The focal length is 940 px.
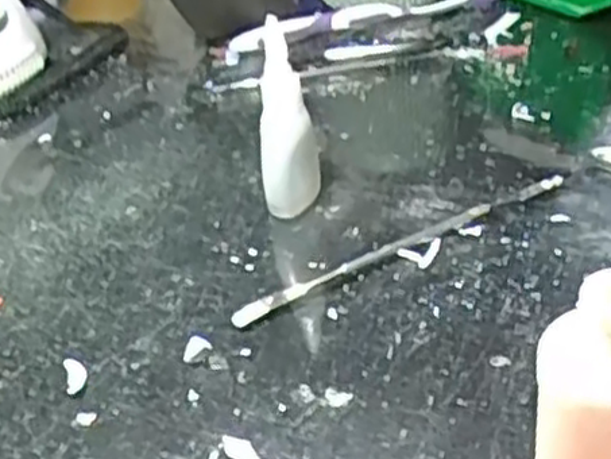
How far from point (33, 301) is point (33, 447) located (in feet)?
0.28

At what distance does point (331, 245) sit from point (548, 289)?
0.10m

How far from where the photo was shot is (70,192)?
1.544ft

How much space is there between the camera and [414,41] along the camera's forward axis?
0.56 m

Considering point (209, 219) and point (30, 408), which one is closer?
point (30, 408)

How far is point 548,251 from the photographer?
386 mm

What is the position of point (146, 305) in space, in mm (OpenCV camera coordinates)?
(-64, 31, 387)

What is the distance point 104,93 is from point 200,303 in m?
0.22

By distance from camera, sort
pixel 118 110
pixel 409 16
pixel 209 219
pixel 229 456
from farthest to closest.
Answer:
pixel 409 16
pixel 118 110
pixel 209 219
pixel 229 456

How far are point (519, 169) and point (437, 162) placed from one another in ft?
0.13

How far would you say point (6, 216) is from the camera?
456 millimetres

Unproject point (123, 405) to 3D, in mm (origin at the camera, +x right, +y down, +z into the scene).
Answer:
(-64, 62, 338)

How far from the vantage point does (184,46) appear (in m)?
0.71

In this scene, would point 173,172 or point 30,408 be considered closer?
point 30,408

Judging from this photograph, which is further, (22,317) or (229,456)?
(22,317)

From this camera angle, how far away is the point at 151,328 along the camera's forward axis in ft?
1.23

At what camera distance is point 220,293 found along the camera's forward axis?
387mm

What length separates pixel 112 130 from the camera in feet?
1.71

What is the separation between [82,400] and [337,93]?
0.817ft

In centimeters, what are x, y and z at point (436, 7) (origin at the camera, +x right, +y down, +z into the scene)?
(8.4, -14.2, 60.0)

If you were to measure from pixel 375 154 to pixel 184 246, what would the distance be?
11.0 centimetres

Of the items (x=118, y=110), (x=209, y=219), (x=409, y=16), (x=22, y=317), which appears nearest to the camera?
(x=22, y=317)

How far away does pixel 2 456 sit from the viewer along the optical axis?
32.4 centimetres
